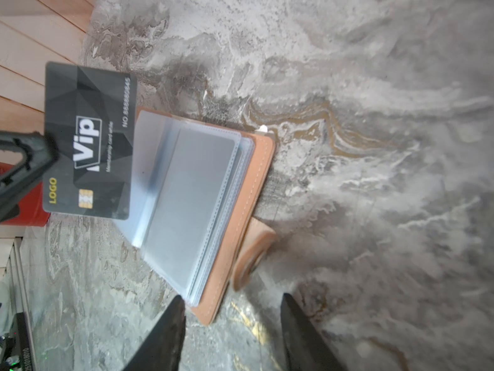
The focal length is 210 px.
> In the real world, how wide is the black Vip credit card (cm)? Digits only.
4.7
> What's the camera depth reading for the black Vip credit card (cm)? Digits only.
12.8
